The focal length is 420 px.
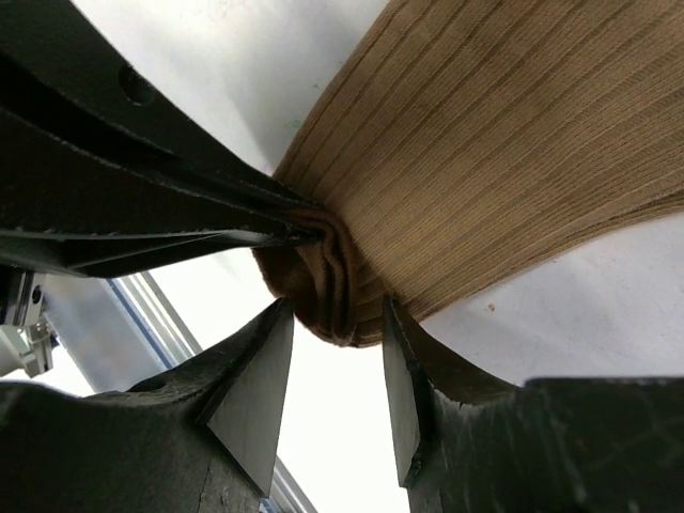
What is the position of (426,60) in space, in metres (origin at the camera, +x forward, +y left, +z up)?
(0.112, -0.020, 0.052)

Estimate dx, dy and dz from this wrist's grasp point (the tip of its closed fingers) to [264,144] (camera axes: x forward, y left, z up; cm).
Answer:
(2.3, 3.0, 6.3)

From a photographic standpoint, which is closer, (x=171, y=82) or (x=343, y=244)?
(x=343, y=244)

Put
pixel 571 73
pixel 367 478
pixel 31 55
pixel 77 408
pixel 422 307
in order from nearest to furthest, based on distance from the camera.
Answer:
pixel 77 408 → pixel 31 55 → pixel 571 73 → pixel 422 307 → pixel 367 478

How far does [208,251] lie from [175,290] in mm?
169

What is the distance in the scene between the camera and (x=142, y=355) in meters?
0.416

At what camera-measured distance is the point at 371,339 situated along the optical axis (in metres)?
0.160

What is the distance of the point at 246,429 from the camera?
0.287ft

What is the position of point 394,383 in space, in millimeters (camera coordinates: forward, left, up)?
(106, -11, -33)

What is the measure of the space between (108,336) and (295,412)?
0.332 metres

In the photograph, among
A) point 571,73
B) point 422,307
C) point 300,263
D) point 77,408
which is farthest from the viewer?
point 300,263

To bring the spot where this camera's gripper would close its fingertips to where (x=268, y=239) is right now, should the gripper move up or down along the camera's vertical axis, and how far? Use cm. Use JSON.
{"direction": "up", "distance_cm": 2.3}

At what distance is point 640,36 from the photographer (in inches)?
3.30

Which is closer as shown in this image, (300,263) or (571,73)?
(571,73)

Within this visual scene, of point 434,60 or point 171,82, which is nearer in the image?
point 434,60

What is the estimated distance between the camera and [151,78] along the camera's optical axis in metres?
0.206

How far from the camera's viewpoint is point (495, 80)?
104 millimetres

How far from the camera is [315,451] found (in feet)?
0.862

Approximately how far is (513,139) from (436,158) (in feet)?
0.073

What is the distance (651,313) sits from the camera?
10.5cm

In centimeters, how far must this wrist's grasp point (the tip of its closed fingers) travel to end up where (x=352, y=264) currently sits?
1.6

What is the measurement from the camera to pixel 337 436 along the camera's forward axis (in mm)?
237

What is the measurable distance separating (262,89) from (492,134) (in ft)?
0.303

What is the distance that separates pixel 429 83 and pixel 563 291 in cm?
6.9

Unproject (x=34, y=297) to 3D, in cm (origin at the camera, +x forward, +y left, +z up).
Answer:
(13.0, 9.9, -1.4)

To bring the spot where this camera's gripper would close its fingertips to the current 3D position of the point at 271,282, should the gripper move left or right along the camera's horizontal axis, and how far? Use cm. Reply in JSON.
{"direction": "left", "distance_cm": 2.7}
